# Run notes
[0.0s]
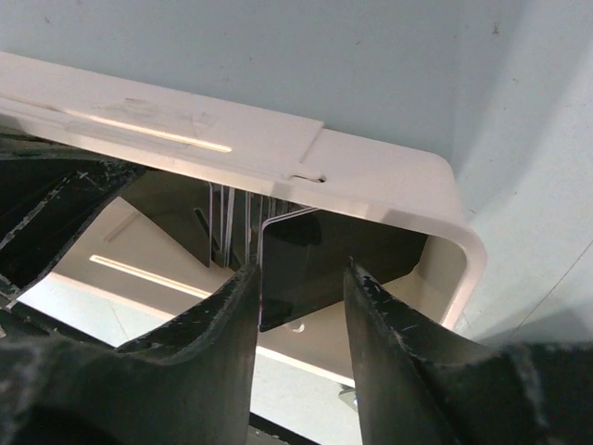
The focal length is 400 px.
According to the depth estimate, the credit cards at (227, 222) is 19 cm from the camera.
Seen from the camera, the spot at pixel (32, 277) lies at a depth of 17 cm.
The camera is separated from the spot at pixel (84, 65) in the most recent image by 20 cm.
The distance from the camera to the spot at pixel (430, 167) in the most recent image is 15 cm.
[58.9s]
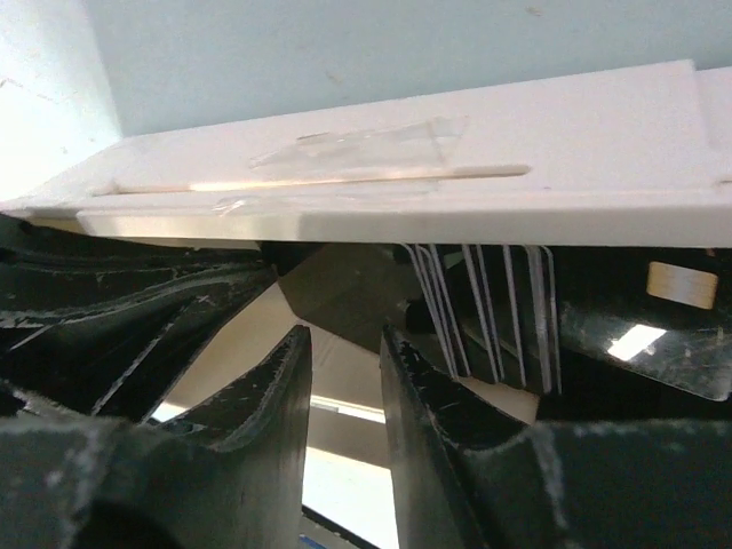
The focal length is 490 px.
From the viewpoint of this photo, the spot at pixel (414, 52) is 13 cm away.
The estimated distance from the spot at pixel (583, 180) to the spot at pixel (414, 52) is 7 cm.
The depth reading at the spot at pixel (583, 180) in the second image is 8 cm.
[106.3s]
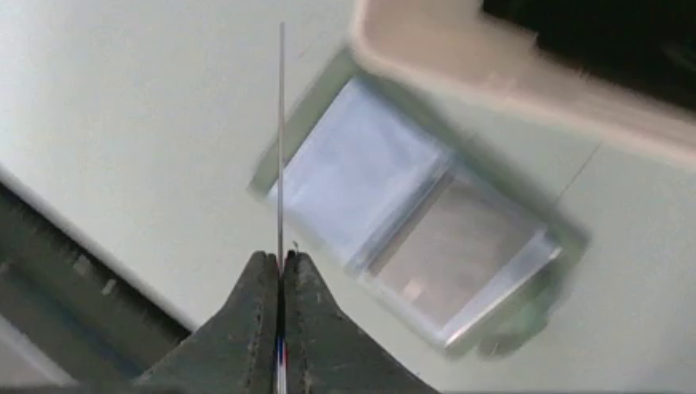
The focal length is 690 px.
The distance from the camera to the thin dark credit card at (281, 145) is 39 cm.
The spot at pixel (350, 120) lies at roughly 36 cm from the camera.
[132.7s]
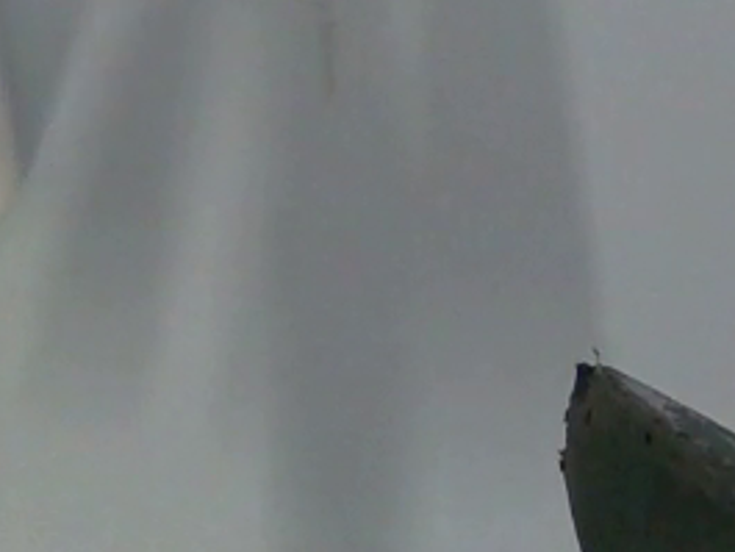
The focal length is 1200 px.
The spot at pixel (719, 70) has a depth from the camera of 25 cm.
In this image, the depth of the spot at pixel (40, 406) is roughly 22 cm.
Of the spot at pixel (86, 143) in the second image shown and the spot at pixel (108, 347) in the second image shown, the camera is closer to the spot at pixel (108, 347) in the second image shown.
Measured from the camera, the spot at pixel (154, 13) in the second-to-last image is 39 cm away.
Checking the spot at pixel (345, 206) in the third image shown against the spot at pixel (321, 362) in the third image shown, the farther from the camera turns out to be the spot at pixel (345, 206) in the third image shown.
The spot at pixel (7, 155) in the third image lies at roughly 48 cm from the camera.
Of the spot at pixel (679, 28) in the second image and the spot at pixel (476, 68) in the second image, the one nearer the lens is the spot at pixel (679, 28) in the second image.
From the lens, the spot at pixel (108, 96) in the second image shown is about 18 cm away.
